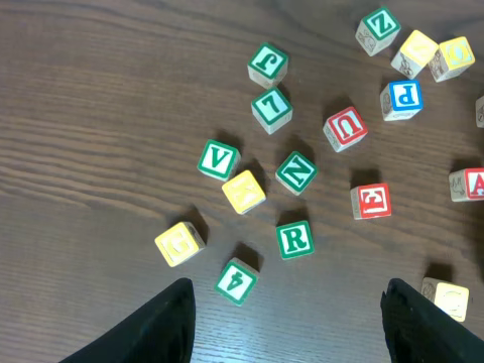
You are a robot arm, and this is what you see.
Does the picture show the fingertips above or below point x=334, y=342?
Above
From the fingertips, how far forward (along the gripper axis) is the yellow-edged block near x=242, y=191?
About 19.5 cm
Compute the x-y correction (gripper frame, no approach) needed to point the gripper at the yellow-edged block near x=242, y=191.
Left 4.0 cm / down 6.7 cm
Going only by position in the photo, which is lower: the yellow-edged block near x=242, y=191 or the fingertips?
The fingertips
